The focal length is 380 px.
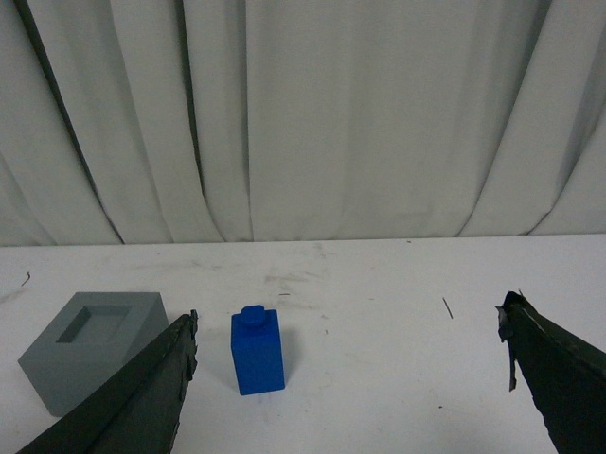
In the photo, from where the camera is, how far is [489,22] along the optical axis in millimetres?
428

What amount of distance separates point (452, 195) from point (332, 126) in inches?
8.57

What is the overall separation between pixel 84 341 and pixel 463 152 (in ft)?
1.664

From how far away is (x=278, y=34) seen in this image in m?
0.420

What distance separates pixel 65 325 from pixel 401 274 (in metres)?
0.411

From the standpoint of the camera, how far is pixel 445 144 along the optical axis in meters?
0.513

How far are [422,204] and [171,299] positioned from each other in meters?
0.389

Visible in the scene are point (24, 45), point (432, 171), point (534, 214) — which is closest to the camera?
point (24, 45)

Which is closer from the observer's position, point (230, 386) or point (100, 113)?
point (230, 386)

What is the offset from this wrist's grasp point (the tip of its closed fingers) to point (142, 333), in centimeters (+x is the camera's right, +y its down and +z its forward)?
(-16.0, 7.4, 25.3)

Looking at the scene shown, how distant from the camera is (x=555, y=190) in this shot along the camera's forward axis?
0.566 metres

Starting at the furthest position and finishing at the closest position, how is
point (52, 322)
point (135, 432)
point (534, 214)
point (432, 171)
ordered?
point (534, 214) > point (432, 171) > point (52, 322) > point (135, 432)

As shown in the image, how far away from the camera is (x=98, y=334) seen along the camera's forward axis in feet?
1.173

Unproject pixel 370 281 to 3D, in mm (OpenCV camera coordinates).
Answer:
(94, 70, 529)

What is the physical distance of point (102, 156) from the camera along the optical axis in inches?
19.97

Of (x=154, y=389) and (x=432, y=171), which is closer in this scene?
(x=154, y=389)

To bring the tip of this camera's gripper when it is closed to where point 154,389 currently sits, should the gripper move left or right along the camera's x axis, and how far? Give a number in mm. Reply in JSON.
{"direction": "left", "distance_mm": 39}

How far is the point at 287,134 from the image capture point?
494 millimetres

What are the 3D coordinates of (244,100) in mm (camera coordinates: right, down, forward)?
(-73, -163, 467)

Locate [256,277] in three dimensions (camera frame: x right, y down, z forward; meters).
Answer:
(-0.068, 0.066, 0.541)

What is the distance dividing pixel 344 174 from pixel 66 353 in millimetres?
386

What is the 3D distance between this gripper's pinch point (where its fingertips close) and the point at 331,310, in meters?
0.387

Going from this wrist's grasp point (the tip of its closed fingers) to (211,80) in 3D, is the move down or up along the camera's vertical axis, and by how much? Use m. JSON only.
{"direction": "up", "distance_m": 0.202}

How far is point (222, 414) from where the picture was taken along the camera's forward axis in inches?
14.00

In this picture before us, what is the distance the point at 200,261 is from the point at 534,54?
0.518 m

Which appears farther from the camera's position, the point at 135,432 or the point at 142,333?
the point at 142,333

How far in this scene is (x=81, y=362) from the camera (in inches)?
12.39
